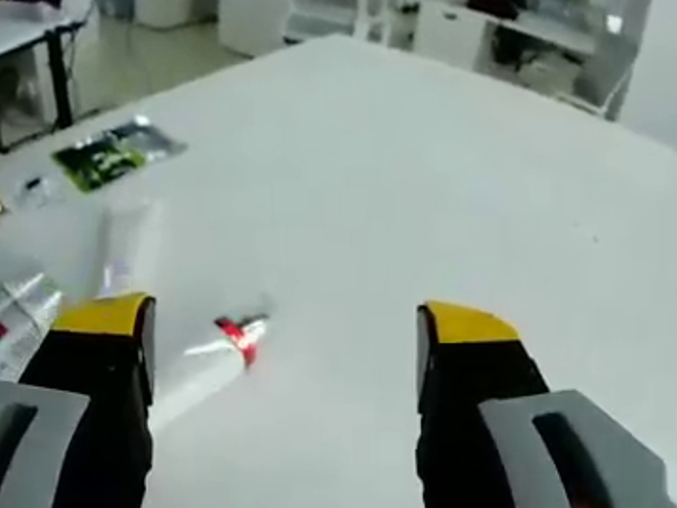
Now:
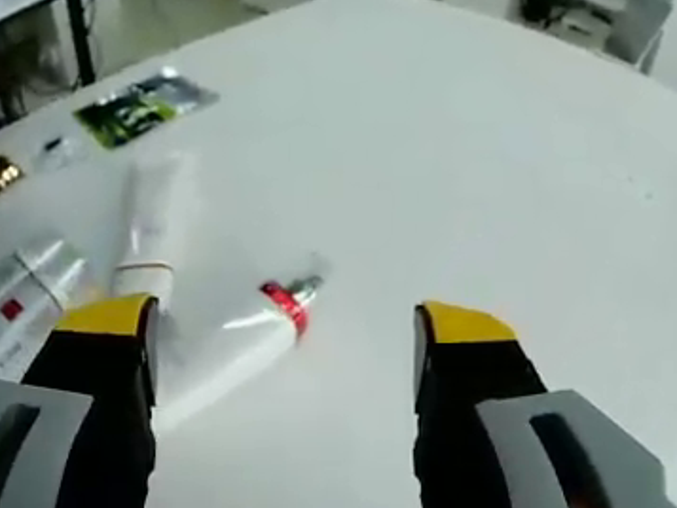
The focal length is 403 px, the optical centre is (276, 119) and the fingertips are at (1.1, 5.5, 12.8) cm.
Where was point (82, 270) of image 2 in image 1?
[60, 301]
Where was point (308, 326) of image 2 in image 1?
[256, 358]
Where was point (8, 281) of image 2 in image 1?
out of view
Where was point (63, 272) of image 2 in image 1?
[44, 301]
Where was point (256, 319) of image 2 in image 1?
[213, 347]
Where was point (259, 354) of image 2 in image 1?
[210, 381]
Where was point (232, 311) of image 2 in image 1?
[193, 339]
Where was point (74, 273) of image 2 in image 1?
[54, 303]
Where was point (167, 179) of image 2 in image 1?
[138, 223]
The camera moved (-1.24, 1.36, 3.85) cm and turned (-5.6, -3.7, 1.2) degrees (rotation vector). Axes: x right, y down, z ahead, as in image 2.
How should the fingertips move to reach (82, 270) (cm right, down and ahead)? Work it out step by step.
Same point in image 1: (60, 301)
Lens distortion: too large to triangulate
Depth ~ 25.4 cm
Right of the camera ~ -14.1 cm
Down from the camera ~ 11.0 cm
From the fingertips = (right, down, depth) - fingertips = (-14.1, 11.0, 25.4) - (1.1, 5.5, 12.8) = (-15.2, 5.5, 12.6) cm
Between the fingers? no
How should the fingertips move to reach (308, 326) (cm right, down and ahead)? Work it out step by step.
Same point in image 1: (256, 358)
Lens distortion: too large to triangulate
Depth ~ 24.6 cm
Right of the camera ~ 2.1 cm
Down from the camera ~ 14.0 cm
From the fingertips = (right, down, depth) - fingertips = (2.1, 14.0, 24.6) - (1.1, 5.5, 12.8) = (1.0, 8.5, 11.8) cm
Between the fingers? no
